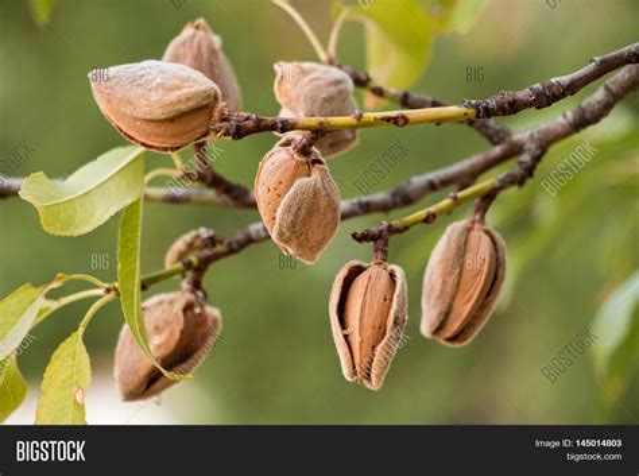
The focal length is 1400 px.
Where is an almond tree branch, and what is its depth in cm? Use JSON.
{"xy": [464, 167], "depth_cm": 50.4}
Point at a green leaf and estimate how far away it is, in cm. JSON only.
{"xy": [134, 281], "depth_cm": 42.3}
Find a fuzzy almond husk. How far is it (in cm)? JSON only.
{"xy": [158, 104], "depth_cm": 38.3}
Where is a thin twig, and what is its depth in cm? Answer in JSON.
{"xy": [423, 101], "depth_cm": 51.2}
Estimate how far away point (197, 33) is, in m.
0.474
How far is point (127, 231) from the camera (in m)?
0.435
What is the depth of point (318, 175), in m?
0.396
